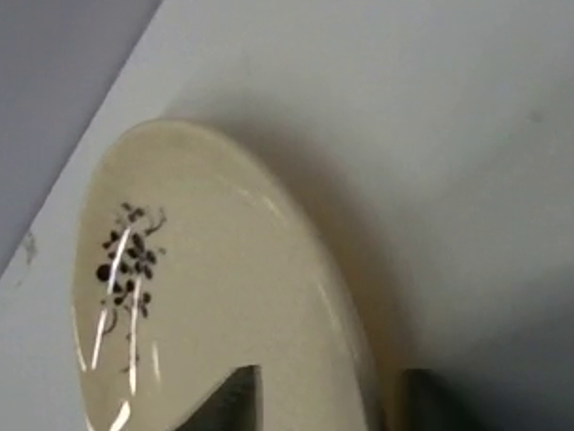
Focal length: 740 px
**Question:** Locate a cream plate with one point.
**Answer:** column 200, row 285

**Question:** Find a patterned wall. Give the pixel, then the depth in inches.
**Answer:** not in this picture

**Question:** Hey, which is nearer the camera, the spot at pixel column 192, row 251 or the spot at pixel column 349, row 213?
**Answer:** spot at pixel column 349, row 213

